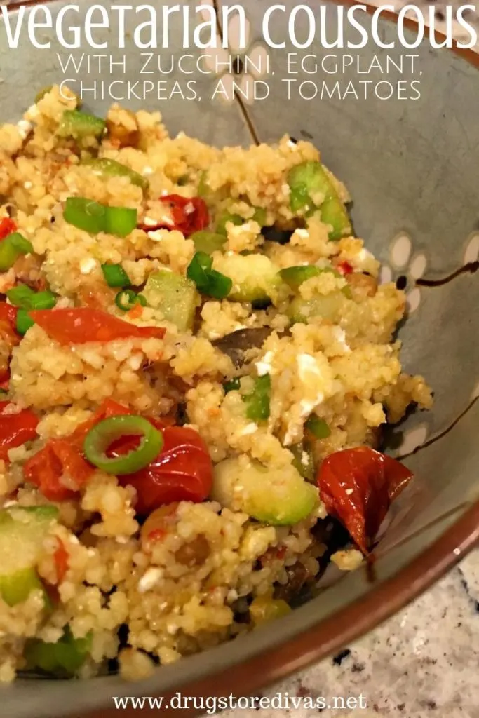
Q: Could you estimate how far the red tomato piece located at <90, 325> is from the camera, in m?
A: 0.196
Q: What's the straight distance from the eggplant piece located at <242, 342> over to the sliced green onion ring located at <116, 432>, in m?
A: 0.040
Q: The eggplant piece located at <242, 342> is how far from the camera, in m?
A: 0.208
Q: What's the minimum gripper opening that fits around the sliced green onion ring located at <116, 432>, in m?
A: 0.014
Q: What's the span of the red tomato piece located at <90, 325> along its longest direction, in m?
A: 0.025
Q: What's the range from the camera to the sliced green onion ring located at <116, 432>, in m?
A: 0.179
